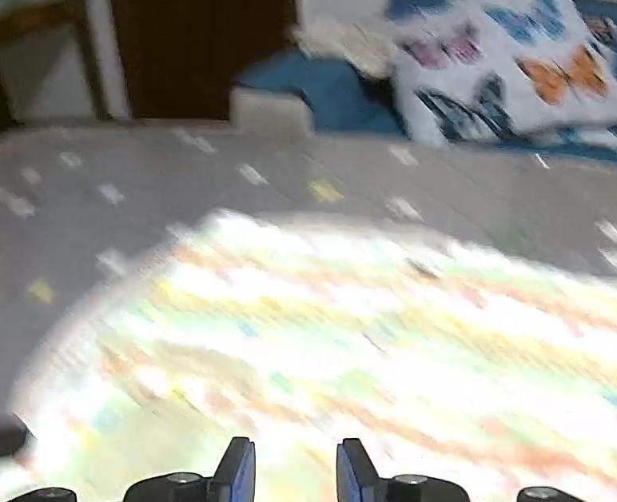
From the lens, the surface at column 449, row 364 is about 12 in away.
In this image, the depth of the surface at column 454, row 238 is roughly 17 in.
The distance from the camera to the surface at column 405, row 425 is 11 in.
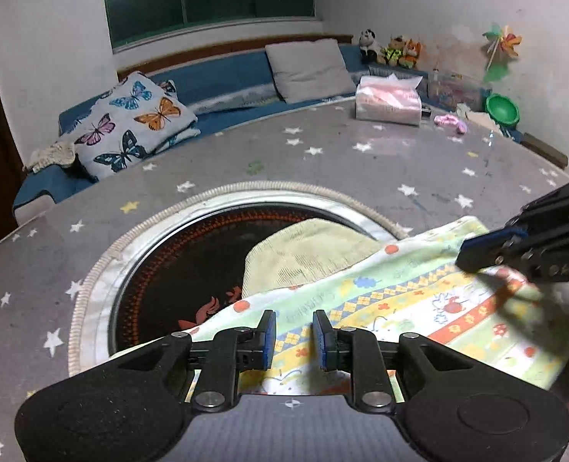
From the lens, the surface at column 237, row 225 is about 11 in away.
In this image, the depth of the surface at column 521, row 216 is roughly 7 in.
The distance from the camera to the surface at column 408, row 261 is 8 in.
